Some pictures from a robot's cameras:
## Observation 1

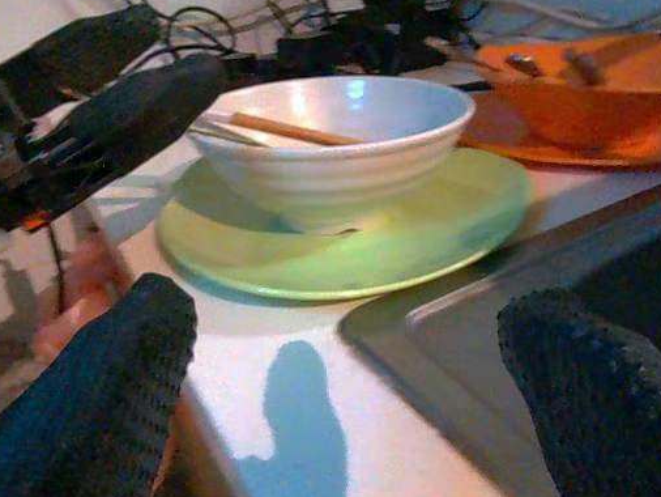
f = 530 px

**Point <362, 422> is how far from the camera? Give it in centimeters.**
around 18.5 cm

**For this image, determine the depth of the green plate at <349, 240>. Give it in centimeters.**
around 28.3 cm

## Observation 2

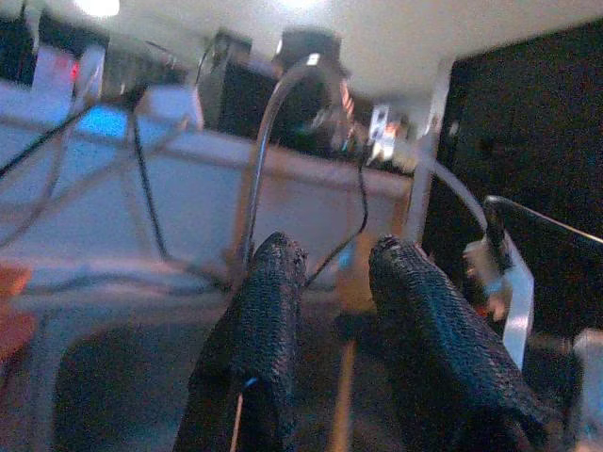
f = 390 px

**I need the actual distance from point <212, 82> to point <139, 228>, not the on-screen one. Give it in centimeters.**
around 28.4 cm

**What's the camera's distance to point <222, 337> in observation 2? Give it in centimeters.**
around 6.5 cm

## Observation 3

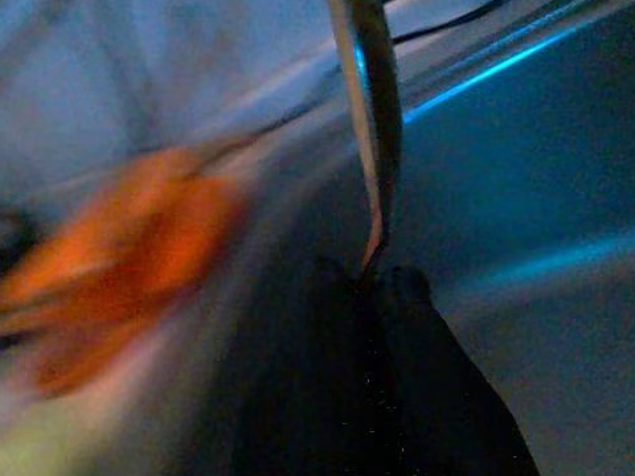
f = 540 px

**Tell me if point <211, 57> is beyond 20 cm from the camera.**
yes

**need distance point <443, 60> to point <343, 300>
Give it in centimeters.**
around 29.8 cm

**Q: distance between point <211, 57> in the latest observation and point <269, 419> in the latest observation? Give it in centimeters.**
around 42.5 cm

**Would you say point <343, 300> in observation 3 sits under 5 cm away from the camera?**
no

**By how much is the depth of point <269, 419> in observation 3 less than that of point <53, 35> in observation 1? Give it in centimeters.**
16.0 cm

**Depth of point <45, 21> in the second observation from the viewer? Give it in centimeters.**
around 44.9 cm

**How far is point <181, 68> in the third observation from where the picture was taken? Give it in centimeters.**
around 45.5 cm

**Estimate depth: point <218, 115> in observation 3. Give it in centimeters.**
around 48.5 cm

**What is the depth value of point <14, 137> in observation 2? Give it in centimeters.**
around 40.5 cm

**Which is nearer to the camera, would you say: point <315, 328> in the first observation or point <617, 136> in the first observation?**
point <315, 328> in the first observation

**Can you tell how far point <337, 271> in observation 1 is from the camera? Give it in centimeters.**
around 25.8 cm

